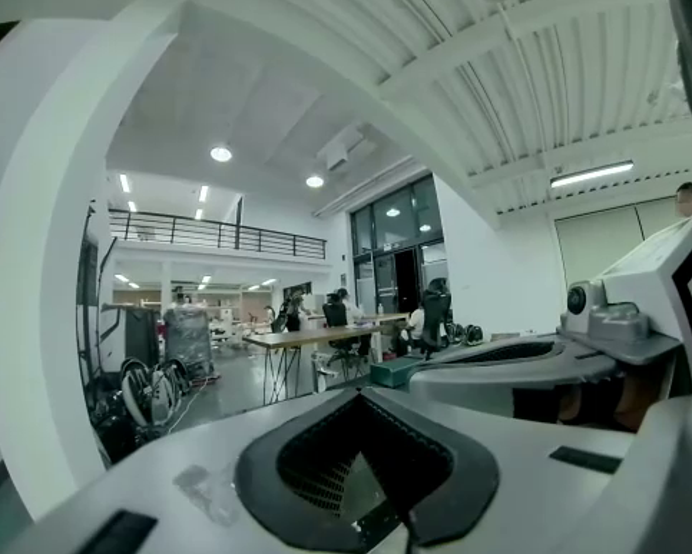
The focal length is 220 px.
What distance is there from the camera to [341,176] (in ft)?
23.836

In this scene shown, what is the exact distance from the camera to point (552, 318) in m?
3.195

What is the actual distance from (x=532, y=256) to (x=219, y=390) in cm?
574.1

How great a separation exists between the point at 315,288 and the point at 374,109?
7.069 m

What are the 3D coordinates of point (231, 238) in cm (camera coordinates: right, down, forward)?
(-362.9, -124.2, 641.7)

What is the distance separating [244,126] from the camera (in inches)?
191.14

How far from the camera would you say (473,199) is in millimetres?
2898

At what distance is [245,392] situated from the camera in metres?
2.269

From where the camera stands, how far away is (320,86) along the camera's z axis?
121.4cm

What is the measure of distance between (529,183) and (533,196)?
0.648 metres

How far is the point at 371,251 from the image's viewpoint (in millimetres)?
7209

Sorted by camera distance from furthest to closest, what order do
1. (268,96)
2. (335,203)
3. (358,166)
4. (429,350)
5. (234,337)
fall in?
(335,203), (358,166), (234,337), (268,96), (429,350)

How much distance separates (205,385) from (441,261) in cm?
566.0

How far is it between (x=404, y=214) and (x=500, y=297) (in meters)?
3.670

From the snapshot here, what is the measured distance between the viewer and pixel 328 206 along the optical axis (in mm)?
7791

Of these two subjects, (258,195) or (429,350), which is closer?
(429,350)

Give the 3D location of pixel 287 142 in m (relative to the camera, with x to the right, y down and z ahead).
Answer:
(-1.725, -3.943, 5.703)

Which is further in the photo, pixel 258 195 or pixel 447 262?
pixel 258 195

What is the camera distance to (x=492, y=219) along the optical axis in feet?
12.069

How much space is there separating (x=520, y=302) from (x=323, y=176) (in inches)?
274.03

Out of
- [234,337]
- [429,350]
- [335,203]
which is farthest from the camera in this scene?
[335,203]

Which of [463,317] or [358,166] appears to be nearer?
[463,317]

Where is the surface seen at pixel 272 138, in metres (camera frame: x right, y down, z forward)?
(-2.096, -3.981, 5.486)
